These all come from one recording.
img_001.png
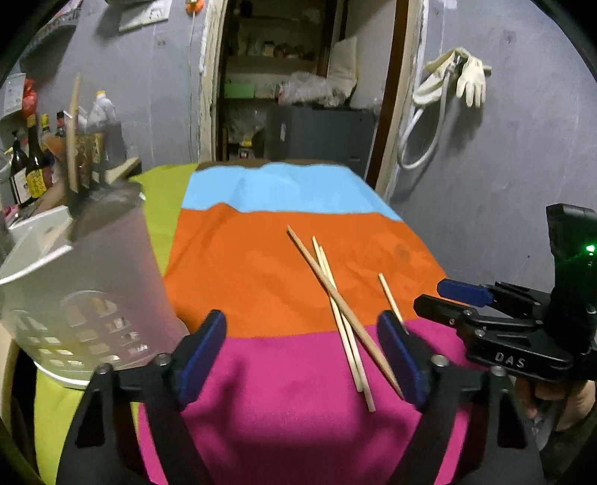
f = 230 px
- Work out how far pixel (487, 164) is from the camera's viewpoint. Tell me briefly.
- Estimated at 51.2 cm.
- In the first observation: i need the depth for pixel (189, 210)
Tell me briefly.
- 29.0 cm, roughly.
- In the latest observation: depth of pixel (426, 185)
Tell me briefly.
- It's about 81.2 cm away.
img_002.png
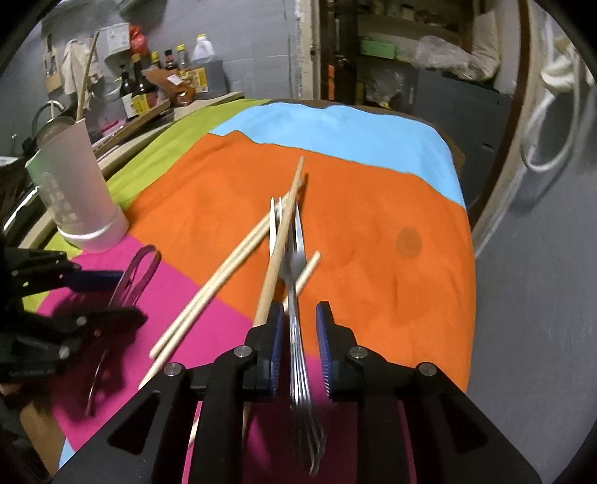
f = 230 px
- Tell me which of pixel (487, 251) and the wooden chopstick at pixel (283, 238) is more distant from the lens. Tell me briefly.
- Pixel (487, 251) is the farther one.
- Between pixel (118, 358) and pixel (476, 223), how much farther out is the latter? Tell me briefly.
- 58.1 cm more distance.
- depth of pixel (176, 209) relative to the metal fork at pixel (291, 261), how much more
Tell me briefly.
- That's about 4.9 cm.
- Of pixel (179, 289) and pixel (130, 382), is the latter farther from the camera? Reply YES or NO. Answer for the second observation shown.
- NO
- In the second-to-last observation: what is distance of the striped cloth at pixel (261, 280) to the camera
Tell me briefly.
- I'd estimate 22.7 cm.
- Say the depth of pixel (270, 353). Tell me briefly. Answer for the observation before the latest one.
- That's 16.8 cm.
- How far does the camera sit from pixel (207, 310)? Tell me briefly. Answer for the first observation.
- Looks like 19.0 cm.
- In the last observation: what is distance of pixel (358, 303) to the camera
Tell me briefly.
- 13.3 cm, roughly.
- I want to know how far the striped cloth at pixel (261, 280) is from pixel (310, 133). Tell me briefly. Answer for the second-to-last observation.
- Somewhere around 101.0 cm.
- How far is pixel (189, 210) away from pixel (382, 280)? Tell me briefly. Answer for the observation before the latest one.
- Straight line: 26.4 cm.
